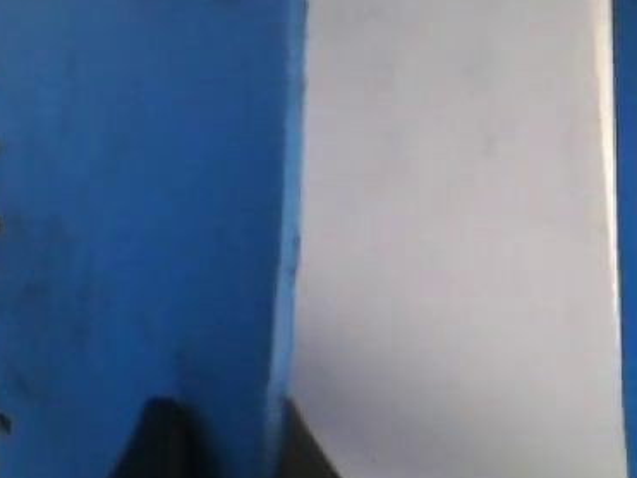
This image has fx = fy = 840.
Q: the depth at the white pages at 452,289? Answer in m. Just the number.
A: 0.145
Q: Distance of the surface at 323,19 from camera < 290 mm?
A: Yep
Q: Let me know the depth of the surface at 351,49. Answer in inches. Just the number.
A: 6.0
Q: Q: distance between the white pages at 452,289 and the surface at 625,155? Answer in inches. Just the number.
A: 1.3
